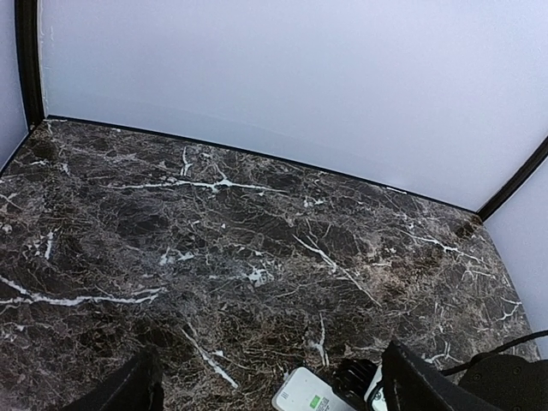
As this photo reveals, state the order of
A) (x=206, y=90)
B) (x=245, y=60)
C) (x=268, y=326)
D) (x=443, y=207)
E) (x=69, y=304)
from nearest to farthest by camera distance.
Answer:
(x=69, y=304), (x=268, y=326), (x=245, y=60), (x=206, y=90), (x=443, y=207)

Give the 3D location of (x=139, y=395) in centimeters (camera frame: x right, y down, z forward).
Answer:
(-4.1, 6.0, 7.5)

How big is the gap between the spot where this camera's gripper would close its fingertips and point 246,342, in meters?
0.233

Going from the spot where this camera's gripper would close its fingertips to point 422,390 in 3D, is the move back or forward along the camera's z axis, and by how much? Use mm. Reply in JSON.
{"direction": "back", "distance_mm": 30}

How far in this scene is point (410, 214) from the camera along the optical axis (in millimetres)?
579

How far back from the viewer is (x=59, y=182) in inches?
13.66

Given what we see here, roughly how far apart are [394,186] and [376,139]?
0.157m

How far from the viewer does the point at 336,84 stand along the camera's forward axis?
0.465 m

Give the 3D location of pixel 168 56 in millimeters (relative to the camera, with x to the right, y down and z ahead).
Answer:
(-156, -238, 406)

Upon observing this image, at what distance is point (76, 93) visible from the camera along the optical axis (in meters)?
0.426

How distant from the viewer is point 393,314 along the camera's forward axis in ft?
1.283

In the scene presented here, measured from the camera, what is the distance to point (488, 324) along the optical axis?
440 millimetres

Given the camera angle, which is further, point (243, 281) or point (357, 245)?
point (357, 245)

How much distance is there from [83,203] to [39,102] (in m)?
0.273

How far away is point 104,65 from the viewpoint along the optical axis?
0.398 m

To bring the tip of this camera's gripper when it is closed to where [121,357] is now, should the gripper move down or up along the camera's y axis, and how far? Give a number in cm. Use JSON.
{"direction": "down", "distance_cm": 9.8}

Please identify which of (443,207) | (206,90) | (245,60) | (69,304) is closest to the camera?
(69,304)

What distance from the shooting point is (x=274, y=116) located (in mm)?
507

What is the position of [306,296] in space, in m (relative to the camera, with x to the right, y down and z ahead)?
(0.052, 0.117, 0.368)

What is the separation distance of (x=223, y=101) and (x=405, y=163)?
16.26 inches

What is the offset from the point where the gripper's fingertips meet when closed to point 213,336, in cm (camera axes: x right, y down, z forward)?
(-6.0, 8.7, 20.3)

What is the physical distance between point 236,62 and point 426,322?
514mm

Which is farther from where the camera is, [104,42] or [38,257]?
[104,42]

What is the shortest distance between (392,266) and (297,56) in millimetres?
378

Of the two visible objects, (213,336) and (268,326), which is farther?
(268,326)

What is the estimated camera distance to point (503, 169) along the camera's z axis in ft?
2.097

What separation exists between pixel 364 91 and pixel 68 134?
518 millimetres
